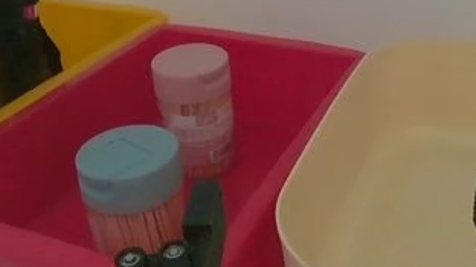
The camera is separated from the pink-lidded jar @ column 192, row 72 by 0.37 meters.
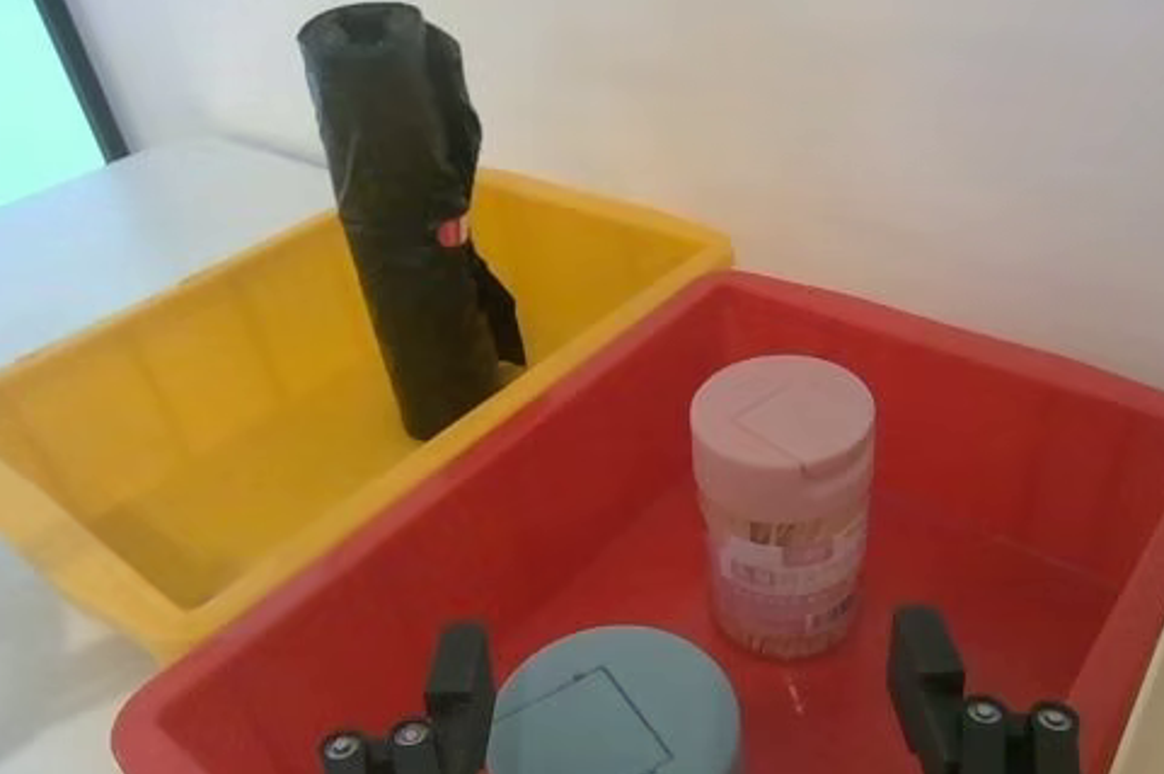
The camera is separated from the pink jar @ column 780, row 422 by 0.25 meters.
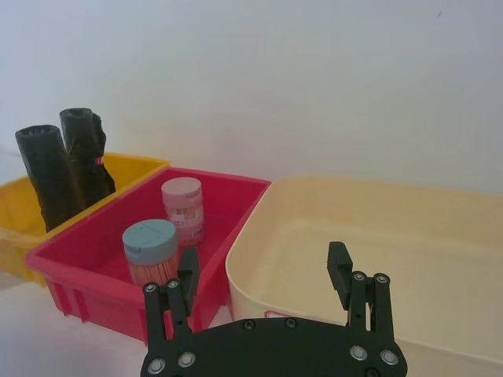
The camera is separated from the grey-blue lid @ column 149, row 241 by 0.28 meters.
